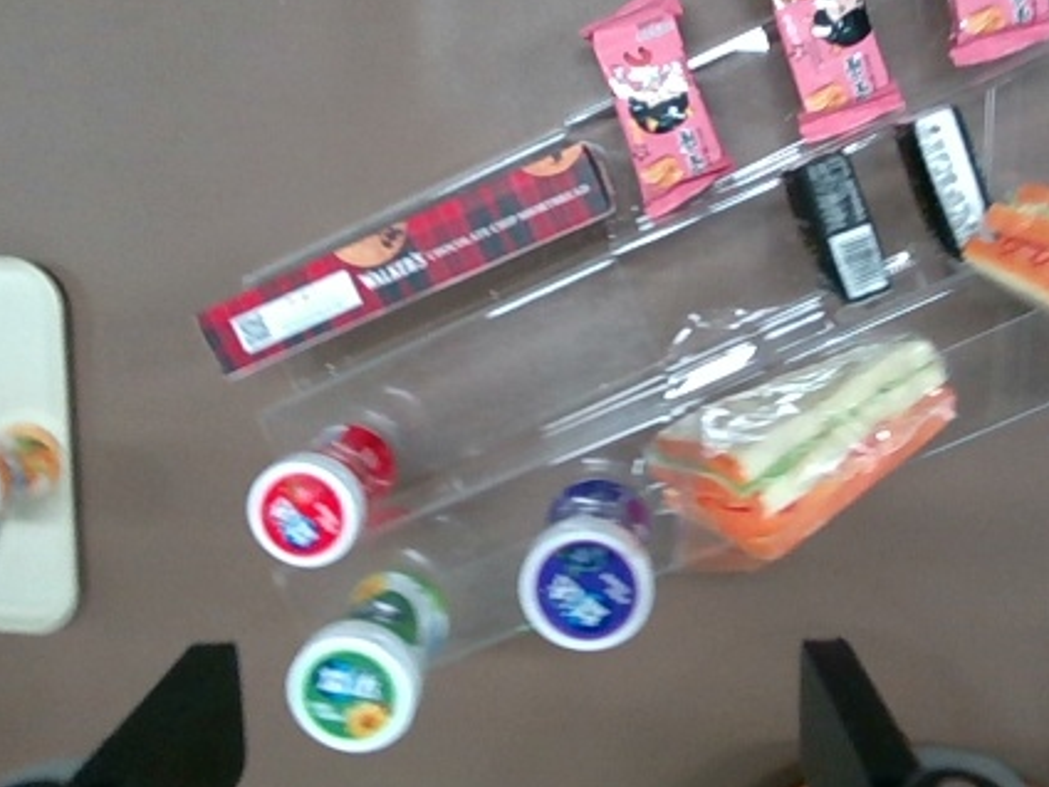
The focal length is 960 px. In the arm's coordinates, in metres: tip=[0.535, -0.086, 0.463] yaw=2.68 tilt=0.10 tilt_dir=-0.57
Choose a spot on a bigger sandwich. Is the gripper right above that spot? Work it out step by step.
Bigger sandwich: pixel (805, 446)
Going straight down, the gripper lands at: (650, 320)
Offset right in the picture ≈ 0.071 m
Offset up in the picture ≈ -0.026 m
Picture right, in the arm's axes = (cos(yaw), sin(yaw)) = (cos(2.68), sin(2.68)) = (-0.895, 0.445)
Picture up, in the arm's axes = (-sin(yaw), cos(yaw)) = (-0.445, -0.895)
Move = offset right * picture right + offset up * picture up = 0.071 * (-0.895, 0.445) + (-0.026) * (-0.445, -0.895) = (-0.052, 0.055) m
Goal = tip + move = (0.535, -0.086) + (-0.052, 0.055) = (0.483, -0.031) m
Distance to move = sqrt((-0.052)^2 + 0.055^2) = 0.076 m
Lined up (within 0.02 m)? 0.076 >= 0.02, so no
